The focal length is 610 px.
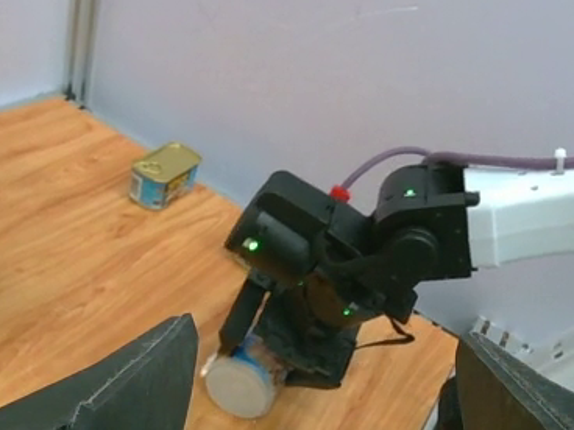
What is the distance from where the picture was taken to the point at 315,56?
80.9 cm

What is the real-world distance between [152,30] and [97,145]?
18.8 cm

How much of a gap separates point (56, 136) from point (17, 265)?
10.85 inches

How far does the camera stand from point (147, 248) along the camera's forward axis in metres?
0.74

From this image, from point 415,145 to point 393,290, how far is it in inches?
16.37

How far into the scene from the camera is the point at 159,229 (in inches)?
30.70

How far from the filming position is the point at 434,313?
2.837ft

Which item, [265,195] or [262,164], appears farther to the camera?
[262,164]

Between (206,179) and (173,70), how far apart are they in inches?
6.64

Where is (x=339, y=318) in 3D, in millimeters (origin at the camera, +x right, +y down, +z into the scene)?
(39, 77, 448)

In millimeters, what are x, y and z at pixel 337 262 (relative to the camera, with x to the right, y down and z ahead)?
(35, 33, 416)

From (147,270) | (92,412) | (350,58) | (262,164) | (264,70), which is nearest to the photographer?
(92,412)

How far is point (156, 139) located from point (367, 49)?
1.275 feet

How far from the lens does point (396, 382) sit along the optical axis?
68.0 cm

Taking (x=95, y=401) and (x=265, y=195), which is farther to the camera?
(x=265, y=195)

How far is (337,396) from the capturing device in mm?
640

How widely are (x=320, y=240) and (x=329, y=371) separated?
0.16m

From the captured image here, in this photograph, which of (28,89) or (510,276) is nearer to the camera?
(510,276)

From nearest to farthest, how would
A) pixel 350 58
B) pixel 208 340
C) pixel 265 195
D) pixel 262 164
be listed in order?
pixel 265 195, pixel 208 340, pixel 350 58, pixel 262 164

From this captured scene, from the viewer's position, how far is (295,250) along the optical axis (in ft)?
1.38

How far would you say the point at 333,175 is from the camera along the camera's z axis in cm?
86.0

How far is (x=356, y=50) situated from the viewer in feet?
2.56

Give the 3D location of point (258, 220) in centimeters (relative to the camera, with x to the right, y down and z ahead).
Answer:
(-1.9, 0.4, 41.8)
